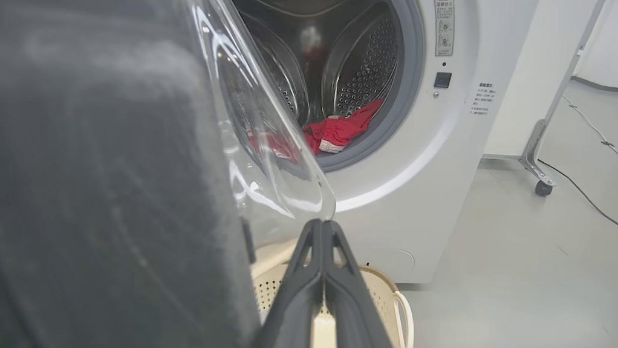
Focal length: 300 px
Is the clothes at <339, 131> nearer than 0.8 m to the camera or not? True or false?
True.
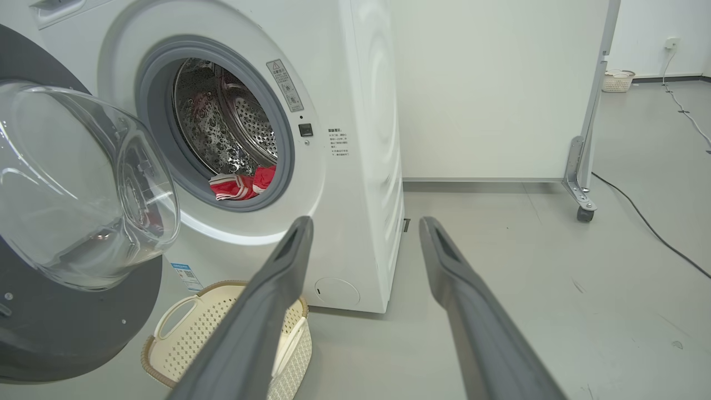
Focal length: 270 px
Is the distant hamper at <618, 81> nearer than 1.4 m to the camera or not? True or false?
False.
